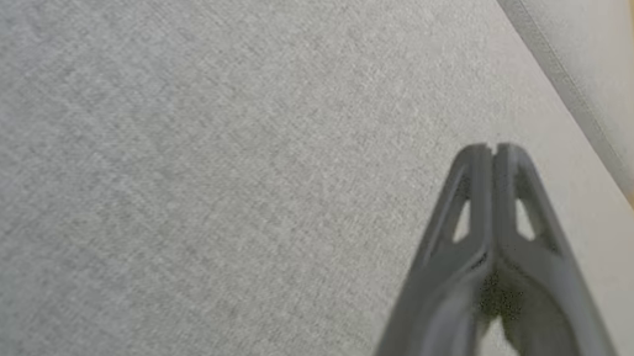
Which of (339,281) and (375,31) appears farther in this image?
(375,31)

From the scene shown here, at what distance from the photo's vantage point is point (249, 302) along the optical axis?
0.194m

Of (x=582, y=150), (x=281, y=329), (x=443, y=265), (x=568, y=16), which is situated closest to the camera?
(x=443, y=265)

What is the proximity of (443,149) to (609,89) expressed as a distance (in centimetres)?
51.7

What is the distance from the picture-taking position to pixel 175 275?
0.596 feet

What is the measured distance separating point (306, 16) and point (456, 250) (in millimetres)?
183

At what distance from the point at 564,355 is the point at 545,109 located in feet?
1.277

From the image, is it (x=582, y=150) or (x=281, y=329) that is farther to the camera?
(x=582, y=150)

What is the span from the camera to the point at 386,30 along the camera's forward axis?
0.284 metres

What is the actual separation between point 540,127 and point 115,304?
0.304 m

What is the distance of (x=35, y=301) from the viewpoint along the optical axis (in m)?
0.160

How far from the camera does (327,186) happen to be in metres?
0.226

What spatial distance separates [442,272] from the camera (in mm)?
77

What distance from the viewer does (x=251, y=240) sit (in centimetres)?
19.9

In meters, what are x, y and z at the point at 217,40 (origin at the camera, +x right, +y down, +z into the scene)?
(-0.032, -0.046, 0.212)

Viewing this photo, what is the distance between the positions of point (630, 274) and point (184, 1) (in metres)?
0.375

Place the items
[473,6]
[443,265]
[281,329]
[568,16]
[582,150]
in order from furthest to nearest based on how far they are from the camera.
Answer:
[568,16] → [582,150] → [473,6] → [281,329] → [443,265]

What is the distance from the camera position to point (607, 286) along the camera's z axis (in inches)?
14.76

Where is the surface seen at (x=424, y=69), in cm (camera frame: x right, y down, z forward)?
(5.2, -5.4, 29.7)

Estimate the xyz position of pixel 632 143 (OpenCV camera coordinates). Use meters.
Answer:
(0.416, -0.041, 0.740)

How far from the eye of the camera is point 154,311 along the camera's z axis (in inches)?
6.93

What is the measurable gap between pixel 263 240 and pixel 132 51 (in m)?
0.068
